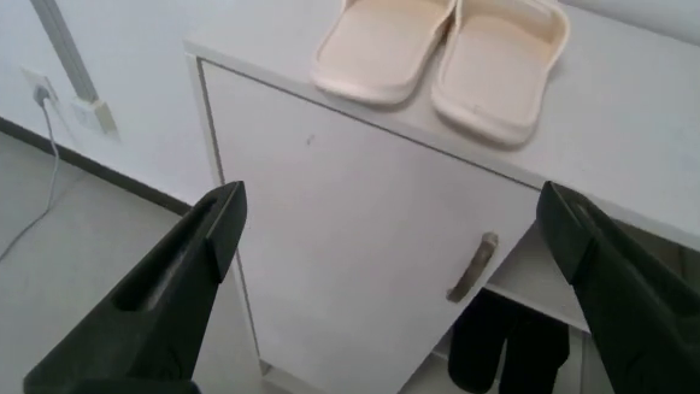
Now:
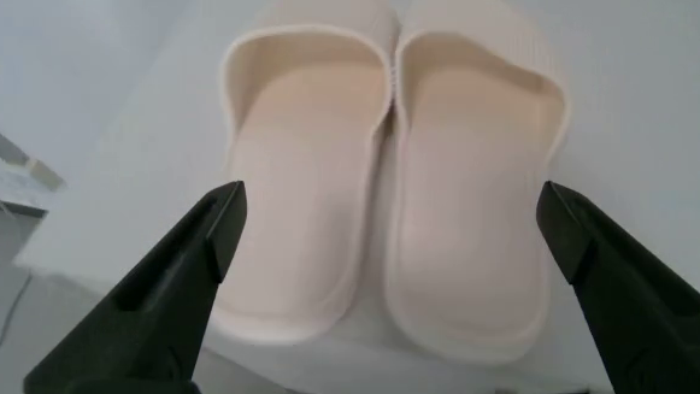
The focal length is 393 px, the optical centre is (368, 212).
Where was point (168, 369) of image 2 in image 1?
on the gripper
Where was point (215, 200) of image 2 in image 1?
on the gripper
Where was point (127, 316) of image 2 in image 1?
on the gripper
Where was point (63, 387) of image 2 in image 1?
on the gripper
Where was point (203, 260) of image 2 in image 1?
on the gripper
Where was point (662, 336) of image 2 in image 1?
on the gripper
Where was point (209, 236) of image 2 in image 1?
on the gripper
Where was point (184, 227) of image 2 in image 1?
on the gripper
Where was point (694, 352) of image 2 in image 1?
on the gripper
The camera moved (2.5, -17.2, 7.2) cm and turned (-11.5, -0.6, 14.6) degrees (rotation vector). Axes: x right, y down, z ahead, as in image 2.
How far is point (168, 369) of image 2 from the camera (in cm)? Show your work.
Match in image 1: it moves with the camera, so can't triangulate
Estimated depth ≈ 7.4 cm
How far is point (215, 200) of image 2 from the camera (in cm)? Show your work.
Match in image 1: it moves with the camera, so can't triangulate
Estimated depth ≈ 10.7 cm
